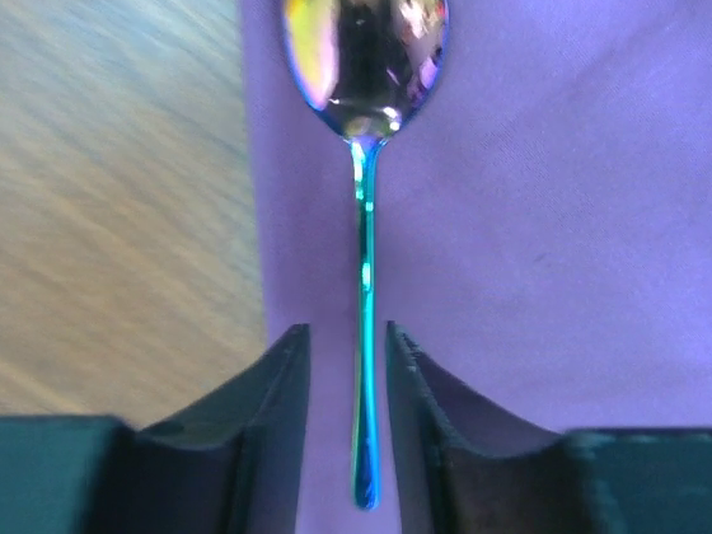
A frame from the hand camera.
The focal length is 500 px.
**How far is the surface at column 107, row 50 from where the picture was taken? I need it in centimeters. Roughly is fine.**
14 centimeters.

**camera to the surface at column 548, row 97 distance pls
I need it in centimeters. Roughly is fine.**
14 centimeters.

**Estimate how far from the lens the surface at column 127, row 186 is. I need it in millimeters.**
157 millimeters.

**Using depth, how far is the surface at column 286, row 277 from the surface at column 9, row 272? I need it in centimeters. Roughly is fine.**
10 centimeters.

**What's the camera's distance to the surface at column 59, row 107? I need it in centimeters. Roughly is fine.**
15 centimeters.

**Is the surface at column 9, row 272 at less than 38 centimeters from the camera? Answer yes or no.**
Yes.

